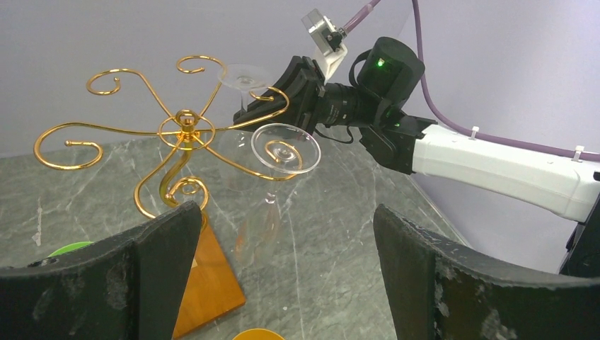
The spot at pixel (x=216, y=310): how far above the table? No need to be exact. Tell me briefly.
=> Relative to the table, the height of the spot at pixel (x=216, y=310) is 2 cm.
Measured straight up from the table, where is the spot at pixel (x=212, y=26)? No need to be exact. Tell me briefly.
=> Relative to the table, the height of the spot at pixel (x=212, y=26) is 26 cm.
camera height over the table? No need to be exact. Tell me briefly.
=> The lens's height over the table is 55 cm.
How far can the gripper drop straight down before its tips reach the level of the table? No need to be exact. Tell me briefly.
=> The fingertips are 43 cm off the table.
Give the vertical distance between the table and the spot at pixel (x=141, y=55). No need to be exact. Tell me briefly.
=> Relative to the table, the height of the spot at pixel (x=141, y=55) is 21 cm.
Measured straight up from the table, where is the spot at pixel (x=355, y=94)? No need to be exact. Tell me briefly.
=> Measured up from the table, the spot at pixel (x=355, y=94) is at 34 cm.
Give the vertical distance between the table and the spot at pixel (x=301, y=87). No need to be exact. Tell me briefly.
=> The spot at pixel (x=301, y=87) is 35 cm above the table.
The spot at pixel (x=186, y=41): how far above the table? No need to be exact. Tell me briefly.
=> Measured up from the table, the spot at pixel (x=186, y=41) is at 23 cm.
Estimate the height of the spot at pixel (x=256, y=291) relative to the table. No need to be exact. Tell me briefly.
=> Measured up from the table, the spot at pixel (x=256, y=291) is at 0 cm.
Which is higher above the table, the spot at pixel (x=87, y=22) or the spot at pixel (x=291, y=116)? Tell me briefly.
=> The one that's higher is the spot at pixel (x=291, y=116).
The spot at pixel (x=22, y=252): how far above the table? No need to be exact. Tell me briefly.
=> Relative to the table, the height of the spot at pixel (x=22, y=252) is 0 cm.
